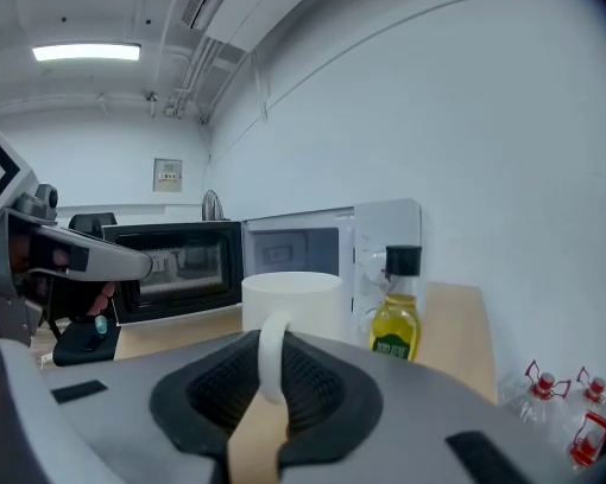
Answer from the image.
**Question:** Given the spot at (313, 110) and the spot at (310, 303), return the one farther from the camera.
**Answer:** the spot at (313, 110)

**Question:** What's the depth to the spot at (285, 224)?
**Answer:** approximately 14.5 in

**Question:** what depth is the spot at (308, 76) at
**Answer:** approximately 41.8 in

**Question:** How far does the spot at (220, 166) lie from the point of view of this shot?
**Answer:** approximately 86.1 in

